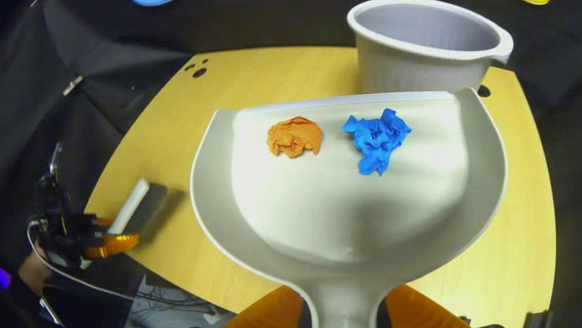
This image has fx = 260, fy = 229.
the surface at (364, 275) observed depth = 112 millimetres.
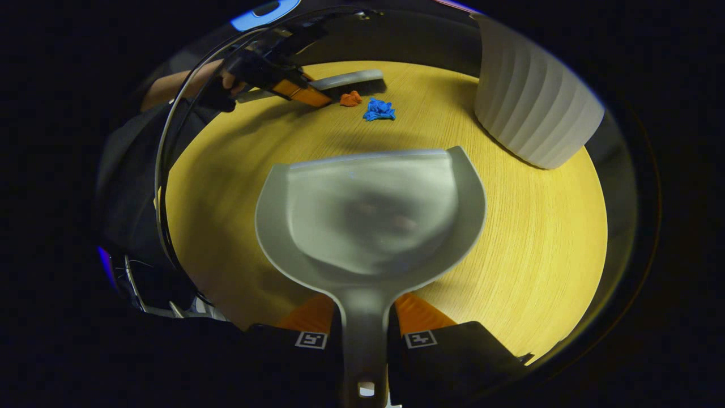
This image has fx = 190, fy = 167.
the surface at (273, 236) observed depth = 142 millimetres.
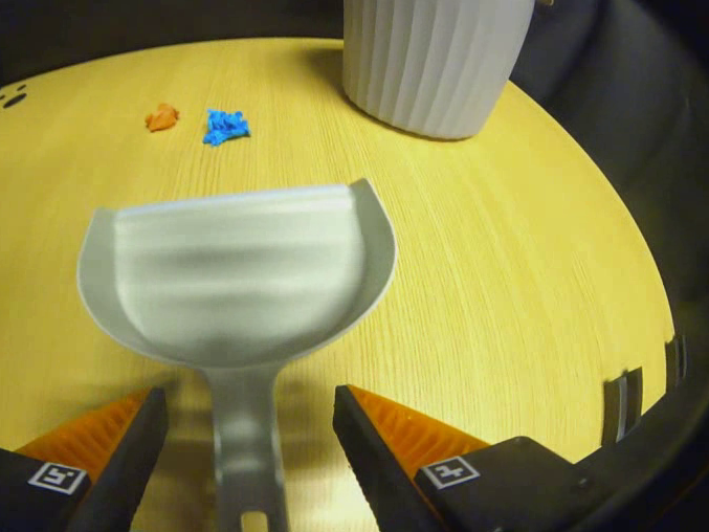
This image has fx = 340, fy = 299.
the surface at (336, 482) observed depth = 152 millimetres.
